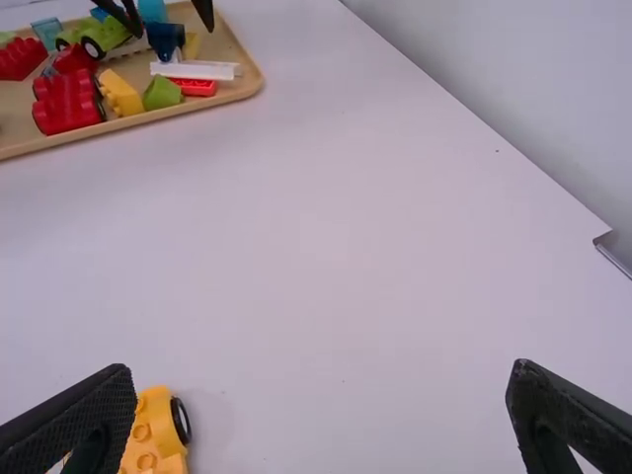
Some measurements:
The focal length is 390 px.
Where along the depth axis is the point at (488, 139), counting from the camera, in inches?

16.0

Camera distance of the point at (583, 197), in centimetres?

37.1

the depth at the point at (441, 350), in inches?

10.4

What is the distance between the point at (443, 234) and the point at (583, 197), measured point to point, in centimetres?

16.1

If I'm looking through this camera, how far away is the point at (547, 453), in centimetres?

8.0

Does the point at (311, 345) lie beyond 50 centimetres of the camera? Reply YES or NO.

NO

